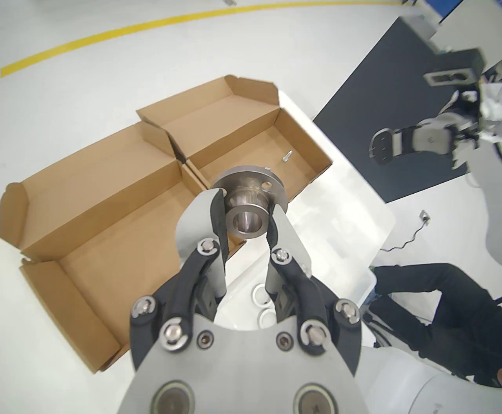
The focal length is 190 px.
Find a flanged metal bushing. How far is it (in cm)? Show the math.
Position in the image: (253, 189)
Edges: (240, 166), (264, 233)
Apparent size = √((264 - 240)² + (233 - 166)²) = 71 px
Actual size ≈ 4.8 cm
Distance = focal length × actual size / apparent size = 190 × 4.8 / 71 = 12.8 cm
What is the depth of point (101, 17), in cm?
137.3
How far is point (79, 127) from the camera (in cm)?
111.8
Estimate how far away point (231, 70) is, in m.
1.590
